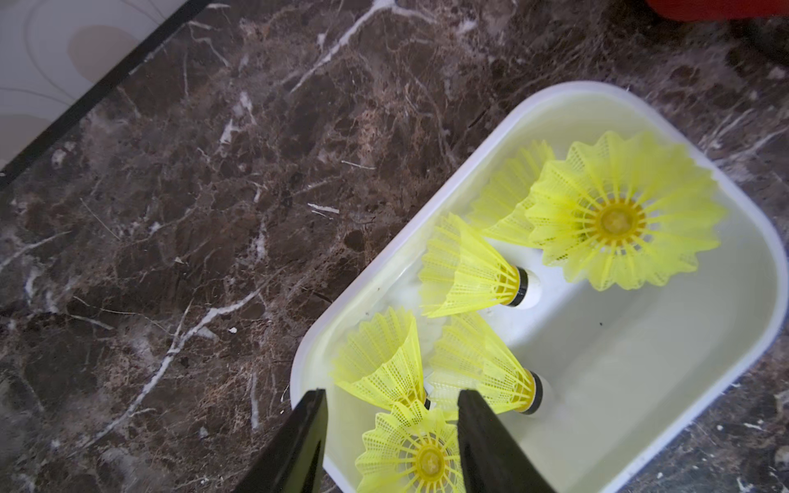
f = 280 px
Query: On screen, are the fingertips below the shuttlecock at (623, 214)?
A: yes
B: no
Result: A
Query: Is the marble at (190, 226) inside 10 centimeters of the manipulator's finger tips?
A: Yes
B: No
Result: B
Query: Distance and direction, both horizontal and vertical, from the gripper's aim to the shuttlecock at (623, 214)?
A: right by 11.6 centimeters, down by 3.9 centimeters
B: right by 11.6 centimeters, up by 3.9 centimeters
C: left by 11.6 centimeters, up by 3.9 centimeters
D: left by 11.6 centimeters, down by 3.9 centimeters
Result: B
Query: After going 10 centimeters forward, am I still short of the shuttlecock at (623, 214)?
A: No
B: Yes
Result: A
